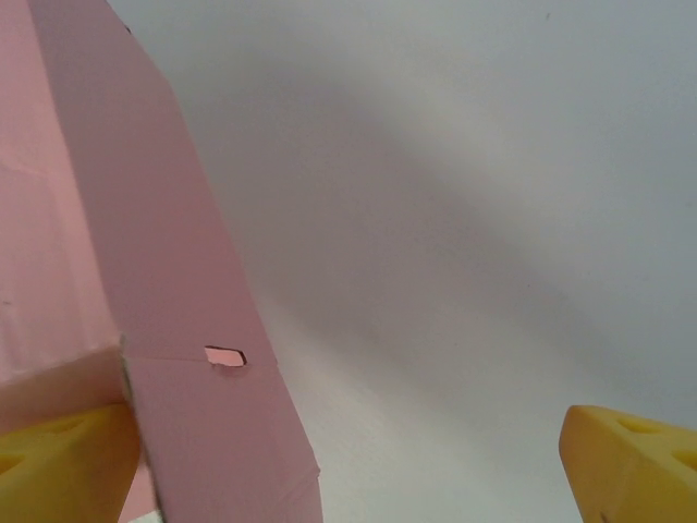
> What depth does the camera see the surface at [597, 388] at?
Close to 24.6 centimeters.
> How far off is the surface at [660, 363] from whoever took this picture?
24.7 centimeters or so.
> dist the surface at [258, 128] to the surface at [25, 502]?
It comes to 25.9 centimeters.
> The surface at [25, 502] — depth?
6.2 centimeters.
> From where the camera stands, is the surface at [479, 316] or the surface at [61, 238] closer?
Pretty sure it's the surface at [61, 238].
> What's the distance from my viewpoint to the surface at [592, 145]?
27.7 centimeters from the camera.
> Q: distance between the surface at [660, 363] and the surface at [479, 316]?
10.8 centimeters
